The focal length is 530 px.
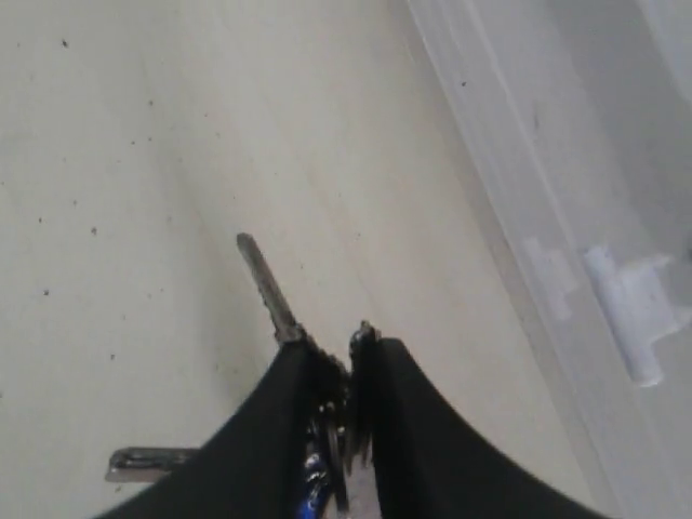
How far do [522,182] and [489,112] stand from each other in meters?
0.03

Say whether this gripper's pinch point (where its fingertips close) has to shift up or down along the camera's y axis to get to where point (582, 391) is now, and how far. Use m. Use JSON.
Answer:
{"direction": "down", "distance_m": 0.031}

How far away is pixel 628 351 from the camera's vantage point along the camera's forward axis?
22.4 centimetres

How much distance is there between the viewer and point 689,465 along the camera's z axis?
0.22 metres

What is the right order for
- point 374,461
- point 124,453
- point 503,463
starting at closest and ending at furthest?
point 503,463, point 374,461, point 124,453

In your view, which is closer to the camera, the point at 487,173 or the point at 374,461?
the point at 374,461

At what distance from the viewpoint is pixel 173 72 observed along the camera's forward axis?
0.690ft

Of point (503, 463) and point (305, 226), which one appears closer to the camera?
point (503, 463)

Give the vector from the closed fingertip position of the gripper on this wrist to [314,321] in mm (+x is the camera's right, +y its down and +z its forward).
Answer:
(-11, 1, 87)

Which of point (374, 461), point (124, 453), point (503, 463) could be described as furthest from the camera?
point (124, 453)

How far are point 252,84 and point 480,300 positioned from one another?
12.7 centimetres

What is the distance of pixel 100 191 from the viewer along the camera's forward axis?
20.0cm

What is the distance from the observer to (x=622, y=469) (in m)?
0.22

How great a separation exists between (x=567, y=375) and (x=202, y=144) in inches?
6.85

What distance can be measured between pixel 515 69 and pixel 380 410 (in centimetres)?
18.1

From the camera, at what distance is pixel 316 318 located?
8.17 inches

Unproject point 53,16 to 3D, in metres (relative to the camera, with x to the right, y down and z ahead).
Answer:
(-0.111, -0.084, 0.205)

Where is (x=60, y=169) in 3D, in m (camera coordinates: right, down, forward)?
(-0.105, -0.025, 0.199)

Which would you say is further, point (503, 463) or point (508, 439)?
point (508, 439)

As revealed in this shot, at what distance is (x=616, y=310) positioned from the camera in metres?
0.23

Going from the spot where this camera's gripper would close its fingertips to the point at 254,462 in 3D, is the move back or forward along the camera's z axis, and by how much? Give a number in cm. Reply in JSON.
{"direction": "back", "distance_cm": 4.9}

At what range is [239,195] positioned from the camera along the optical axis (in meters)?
0.21

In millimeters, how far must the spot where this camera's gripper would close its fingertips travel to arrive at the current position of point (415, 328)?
98

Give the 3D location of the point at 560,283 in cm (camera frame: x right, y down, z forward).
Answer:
(9.0, 1.9, 22.4)

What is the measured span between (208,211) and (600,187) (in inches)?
6.47

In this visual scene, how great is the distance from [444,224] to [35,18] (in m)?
0.18

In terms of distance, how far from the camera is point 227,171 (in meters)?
0.21
